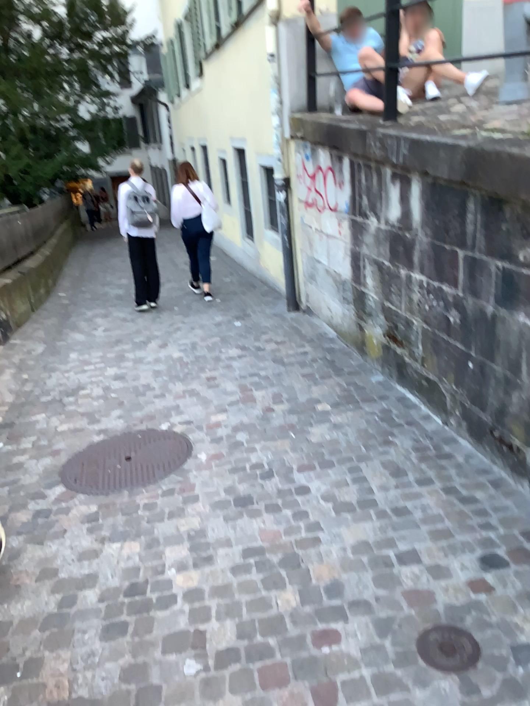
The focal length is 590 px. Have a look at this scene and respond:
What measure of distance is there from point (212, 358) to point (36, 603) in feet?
9.21

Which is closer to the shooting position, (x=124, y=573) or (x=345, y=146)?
(x=124, y=573)

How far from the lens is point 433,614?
6.33 ft

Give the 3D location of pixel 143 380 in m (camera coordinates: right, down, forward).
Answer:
(-0.94, 0.28, 4.57)

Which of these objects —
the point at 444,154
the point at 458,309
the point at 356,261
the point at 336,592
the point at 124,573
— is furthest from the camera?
the point at 356,261

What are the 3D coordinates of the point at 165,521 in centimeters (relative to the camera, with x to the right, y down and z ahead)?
(-44, 80, 264)

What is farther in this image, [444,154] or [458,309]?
[458,309]

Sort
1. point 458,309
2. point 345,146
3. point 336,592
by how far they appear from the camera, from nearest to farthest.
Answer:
point 336,592 → point 458,309 → point 345,146

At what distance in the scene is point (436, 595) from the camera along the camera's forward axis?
2.01 metres

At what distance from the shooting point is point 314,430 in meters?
3.37

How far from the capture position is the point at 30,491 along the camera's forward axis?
3088 mm

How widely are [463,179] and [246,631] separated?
200 centimetres

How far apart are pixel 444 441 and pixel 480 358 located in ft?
1.73

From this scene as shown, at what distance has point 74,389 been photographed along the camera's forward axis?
459 cm

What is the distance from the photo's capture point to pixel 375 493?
8.67 feet

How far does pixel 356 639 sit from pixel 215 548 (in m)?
0.73

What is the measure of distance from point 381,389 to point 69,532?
82.2 inches

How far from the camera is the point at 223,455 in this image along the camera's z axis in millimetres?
3227

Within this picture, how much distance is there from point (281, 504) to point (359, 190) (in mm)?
2277

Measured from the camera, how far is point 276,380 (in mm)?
4188

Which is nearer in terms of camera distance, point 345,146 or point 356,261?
point 345,146

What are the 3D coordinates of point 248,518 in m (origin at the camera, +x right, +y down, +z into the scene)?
(-0.07, 0.77, 2.59)

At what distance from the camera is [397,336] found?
3746mm
